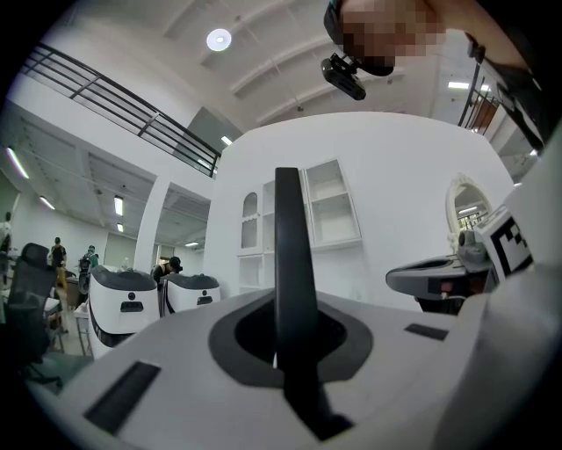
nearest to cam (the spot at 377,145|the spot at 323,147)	the spot at 377,145
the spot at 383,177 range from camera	0.90 m
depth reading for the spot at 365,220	0.90 m
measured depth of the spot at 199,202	2.26 m
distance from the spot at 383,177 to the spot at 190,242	6.08 m
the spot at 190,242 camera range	4.73 m
